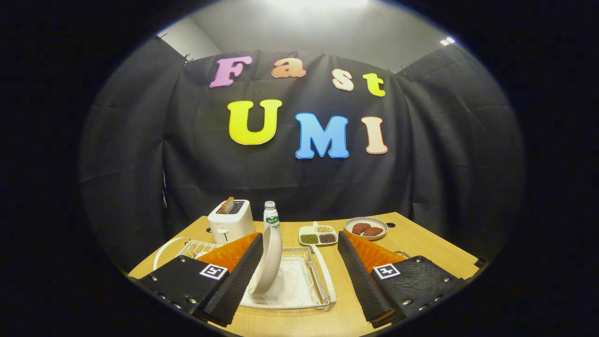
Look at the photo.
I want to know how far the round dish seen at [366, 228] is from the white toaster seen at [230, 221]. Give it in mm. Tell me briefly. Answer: Close to 559 millimetres.
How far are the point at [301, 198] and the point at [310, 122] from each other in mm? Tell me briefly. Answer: That's roughly 499 millimetres.
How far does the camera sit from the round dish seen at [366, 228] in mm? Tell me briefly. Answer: It's 614 millimetres away.
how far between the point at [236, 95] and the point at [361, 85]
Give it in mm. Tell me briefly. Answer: Around 823 millimetres.
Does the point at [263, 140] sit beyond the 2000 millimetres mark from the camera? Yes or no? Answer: no
